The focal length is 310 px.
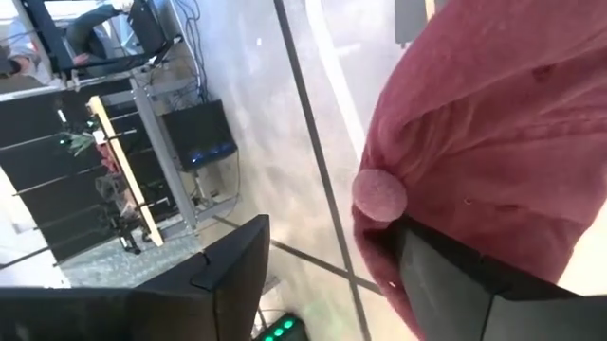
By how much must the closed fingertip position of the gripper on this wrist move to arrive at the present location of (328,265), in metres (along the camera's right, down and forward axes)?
(0.149, 0.637, 2.077)

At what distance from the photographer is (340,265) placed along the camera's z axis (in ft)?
6.858

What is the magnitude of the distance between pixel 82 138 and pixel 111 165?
29.4cm

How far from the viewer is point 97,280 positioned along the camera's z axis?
271.6cm

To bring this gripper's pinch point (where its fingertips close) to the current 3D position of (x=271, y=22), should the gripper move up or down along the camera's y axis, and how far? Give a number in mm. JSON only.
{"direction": "up", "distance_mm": 852}

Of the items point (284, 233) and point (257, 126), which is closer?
point (257, 126)

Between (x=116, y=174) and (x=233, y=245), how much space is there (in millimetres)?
2713

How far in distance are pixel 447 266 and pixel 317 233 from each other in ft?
6.980

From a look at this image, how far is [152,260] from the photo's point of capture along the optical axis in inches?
113.01

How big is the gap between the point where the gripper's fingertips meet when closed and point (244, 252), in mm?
44

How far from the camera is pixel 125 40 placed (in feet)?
9.268

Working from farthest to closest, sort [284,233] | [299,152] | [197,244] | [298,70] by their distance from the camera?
[197,244], [284,233], [299,152], [298,70]

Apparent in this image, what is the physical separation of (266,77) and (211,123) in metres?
0.812

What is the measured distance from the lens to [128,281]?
2.800m

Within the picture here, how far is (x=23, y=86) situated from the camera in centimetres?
236.1

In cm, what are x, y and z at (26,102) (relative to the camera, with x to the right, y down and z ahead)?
(-219.7, -55.7, 238.2)

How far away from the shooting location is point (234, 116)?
2419mm

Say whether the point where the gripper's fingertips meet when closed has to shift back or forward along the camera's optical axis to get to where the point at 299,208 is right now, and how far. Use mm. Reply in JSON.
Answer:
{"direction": "forward", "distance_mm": 2104}

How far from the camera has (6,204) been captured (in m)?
2.452

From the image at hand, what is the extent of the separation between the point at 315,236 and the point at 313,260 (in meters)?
0.259

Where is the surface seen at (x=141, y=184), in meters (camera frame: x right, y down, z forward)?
(-1.332, 0.086, 2.474)

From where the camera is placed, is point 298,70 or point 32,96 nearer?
point 298,70

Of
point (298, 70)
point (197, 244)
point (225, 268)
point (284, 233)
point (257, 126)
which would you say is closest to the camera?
point (225, 268)

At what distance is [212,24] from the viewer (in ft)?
7.038

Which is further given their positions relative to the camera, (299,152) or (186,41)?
(186,41)

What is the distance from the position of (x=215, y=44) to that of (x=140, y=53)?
105.3cm

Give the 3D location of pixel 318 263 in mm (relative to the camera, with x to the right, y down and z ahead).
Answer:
(88, 669, 2276)
